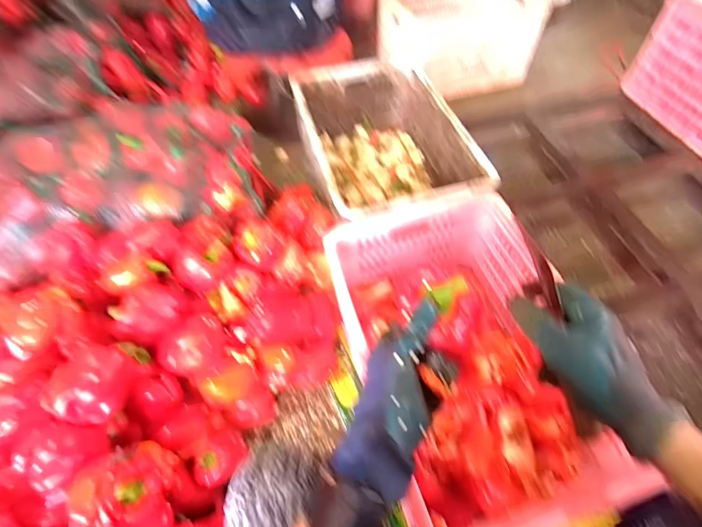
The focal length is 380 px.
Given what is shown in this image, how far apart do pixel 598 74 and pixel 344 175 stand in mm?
1003

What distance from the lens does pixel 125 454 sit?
1.779 ft

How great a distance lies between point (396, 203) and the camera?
746 millimetres

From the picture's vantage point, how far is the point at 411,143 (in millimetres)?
1126

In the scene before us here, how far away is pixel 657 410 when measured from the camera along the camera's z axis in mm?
279

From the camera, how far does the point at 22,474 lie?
54.6 centimetres

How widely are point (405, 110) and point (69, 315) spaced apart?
969 mm

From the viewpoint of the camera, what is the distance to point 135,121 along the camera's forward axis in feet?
2.980

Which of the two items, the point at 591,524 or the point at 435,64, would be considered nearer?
the point at 591,524

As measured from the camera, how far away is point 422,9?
1384 millimetres

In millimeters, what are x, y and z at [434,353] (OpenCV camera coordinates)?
(76, 81, 346)

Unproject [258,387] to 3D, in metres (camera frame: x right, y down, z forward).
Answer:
(-0.171, 0.229, 0.723)

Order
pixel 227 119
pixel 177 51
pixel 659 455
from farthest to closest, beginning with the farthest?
pixel 177 51, pixel 227 119, pixel 659 455

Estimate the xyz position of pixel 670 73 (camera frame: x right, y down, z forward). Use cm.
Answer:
(90.8, -54.1, 103.0)

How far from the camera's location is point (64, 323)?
60.3 cm

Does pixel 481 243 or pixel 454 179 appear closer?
pixel 481 243

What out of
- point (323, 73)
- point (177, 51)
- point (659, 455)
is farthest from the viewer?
point (177, 51)

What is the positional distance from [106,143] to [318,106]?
0.532 m

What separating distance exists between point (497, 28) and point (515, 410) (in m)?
1.295

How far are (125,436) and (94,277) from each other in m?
0.278

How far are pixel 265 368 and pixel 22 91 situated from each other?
124.2 centimetres

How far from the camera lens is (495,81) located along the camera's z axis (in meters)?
1.378

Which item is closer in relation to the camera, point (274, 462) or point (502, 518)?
point (274, 462)
